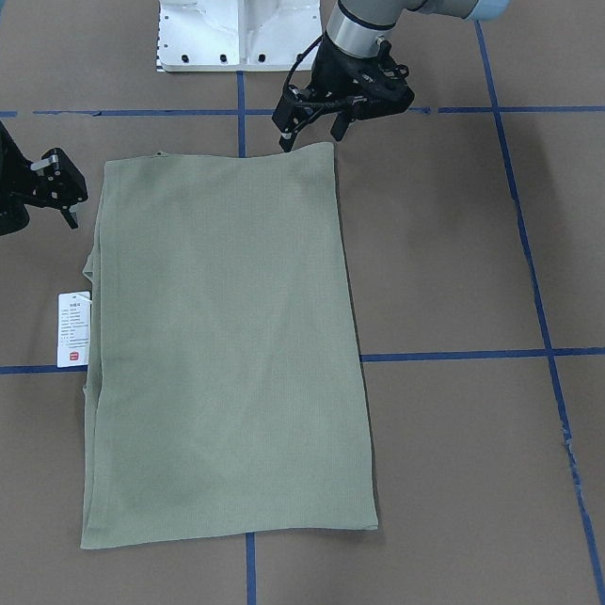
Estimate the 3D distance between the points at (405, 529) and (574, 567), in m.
0.196
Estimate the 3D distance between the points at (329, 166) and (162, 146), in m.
0.251
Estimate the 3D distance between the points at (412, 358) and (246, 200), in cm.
31.8
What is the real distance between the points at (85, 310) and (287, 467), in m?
0.331
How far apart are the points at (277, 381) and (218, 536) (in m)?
0.191
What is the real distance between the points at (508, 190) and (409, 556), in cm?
53.3
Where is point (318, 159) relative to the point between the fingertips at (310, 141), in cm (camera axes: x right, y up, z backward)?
1.3, -2.4, -0.9
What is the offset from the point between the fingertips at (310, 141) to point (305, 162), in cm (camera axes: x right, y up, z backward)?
-0.7, -2.8, -0.9
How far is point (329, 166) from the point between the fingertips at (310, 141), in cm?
4.5
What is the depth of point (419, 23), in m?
1.092
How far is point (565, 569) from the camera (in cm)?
74.3
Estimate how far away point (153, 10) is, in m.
1.072
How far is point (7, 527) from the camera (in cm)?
74.3
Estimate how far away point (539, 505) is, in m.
0.772
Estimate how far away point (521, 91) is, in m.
1.039
